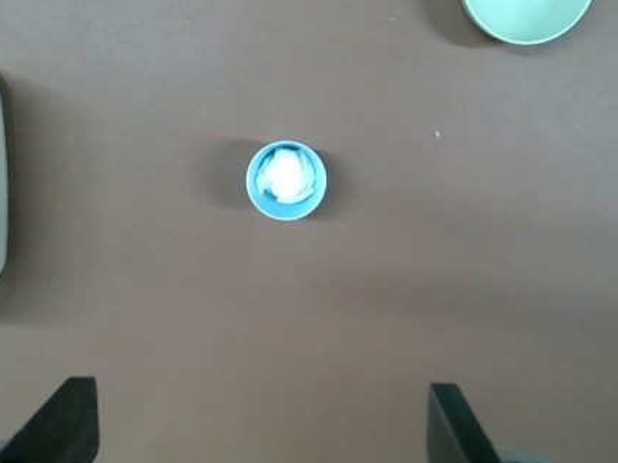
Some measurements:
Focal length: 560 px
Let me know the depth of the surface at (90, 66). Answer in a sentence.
I'd estimate 23.1 inches.
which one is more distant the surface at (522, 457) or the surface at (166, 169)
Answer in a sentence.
The surface at (522, 457) sits farther back.
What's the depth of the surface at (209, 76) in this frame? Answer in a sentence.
I'd say 23.4 inches.
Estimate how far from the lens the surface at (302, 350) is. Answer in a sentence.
It's 26.3 inches away.
